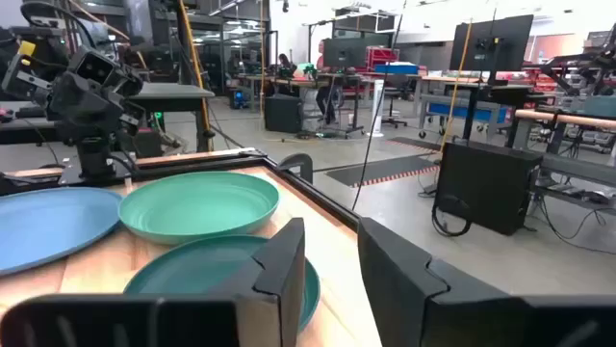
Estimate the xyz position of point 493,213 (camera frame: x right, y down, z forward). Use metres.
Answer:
(1.305, 0.265, 2.159)

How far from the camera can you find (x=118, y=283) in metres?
0.365

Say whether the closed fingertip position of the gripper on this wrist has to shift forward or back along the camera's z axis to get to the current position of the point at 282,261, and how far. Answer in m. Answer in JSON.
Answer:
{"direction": "back", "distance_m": 0.038}

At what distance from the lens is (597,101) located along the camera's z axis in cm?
205.8

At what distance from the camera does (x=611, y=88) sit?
7.342 feet

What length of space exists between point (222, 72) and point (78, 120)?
5.195 meters

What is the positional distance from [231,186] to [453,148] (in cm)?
211.4

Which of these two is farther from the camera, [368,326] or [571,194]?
[571,194]

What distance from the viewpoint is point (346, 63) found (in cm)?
416.2

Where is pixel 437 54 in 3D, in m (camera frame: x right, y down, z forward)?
(2.066, -1.908, 4.880)

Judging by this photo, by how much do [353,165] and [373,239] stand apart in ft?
11.479

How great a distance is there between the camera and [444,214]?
7.833 ft

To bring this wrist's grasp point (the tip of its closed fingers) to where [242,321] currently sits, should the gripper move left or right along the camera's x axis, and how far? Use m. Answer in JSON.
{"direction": "left", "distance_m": 0.018}

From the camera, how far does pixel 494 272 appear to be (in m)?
1.721

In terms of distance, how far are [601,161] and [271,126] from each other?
3738mm

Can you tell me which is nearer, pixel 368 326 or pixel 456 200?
pixel 368 326

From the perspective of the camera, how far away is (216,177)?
2.080 feet

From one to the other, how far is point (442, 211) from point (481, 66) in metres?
1.483

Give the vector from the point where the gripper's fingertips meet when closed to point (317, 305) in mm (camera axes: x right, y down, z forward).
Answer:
(0, 114, 208)

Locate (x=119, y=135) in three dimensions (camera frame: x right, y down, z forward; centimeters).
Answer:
(-33.4, -7.2, 55.3)

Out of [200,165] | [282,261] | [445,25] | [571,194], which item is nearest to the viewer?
[282,261]

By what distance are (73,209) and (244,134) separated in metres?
4.122

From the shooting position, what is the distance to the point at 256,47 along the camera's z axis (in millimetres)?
5295

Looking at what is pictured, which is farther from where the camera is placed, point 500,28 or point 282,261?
point 500,28

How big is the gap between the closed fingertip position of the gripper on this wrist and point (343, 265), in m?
0.329

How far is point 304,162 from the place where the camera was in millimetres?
759

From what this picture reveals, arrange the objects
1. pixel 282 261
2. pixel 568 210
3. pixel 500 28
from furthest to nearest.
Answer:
1. pixel 500 28
2. pixel 568 210
3. pixel 282 261
